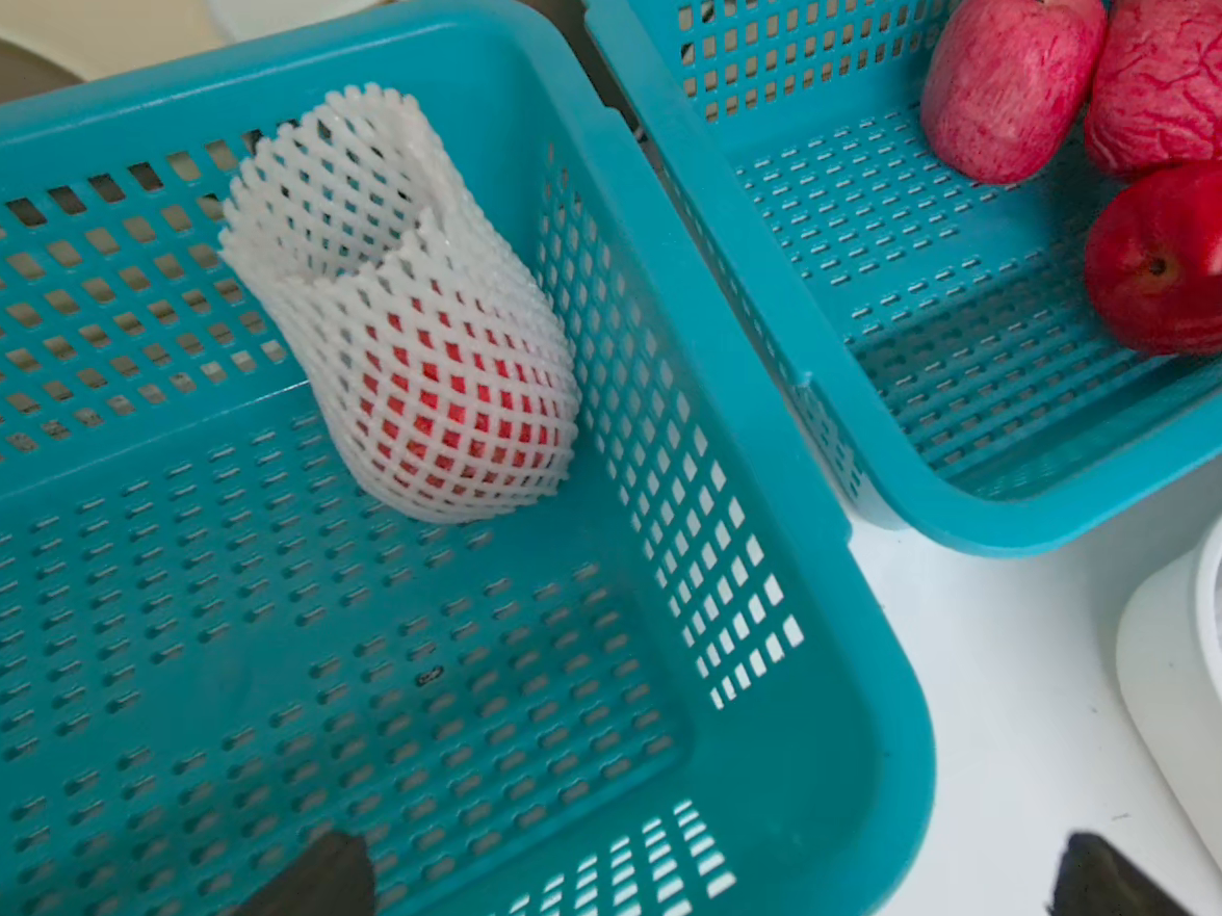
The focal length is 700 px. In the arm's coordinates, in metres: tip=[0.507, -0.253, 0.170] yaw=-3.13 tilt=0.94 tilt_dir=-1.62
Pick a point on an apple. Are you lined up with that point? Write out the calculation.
Apple: at (1024, 31)
Spot straight below the gripper: (682, 858)
Gap right in the image ≈ 0.133 m
Gap up in the image ≈ 0.280 m
Image right, in the arm's axes = (cos(yaw), sin(yaw)) = (cos(-3.13), sin(-3.13)) = (-1.000, -0.012)
Image up, in the arm's axes = (-sin(yaw), cos(yaw)) = (0.012, -1.000)
Move = gap right * image right + gap up * image up = 0.133 * (-1.000, -0.012) + 0.280 * (0.012, -1.000) = (-0.130, -0.282) m
Target = tip + move = (0.507, -0.253) + (-0.130, -0.282) = (0.377, -0.535) m
Distance to move = sqrt((-0.130)^2 + (-0.282)^2) = 0.311 m
Lined up (within 0.02 m)? 0.311 >= 0.02, so no
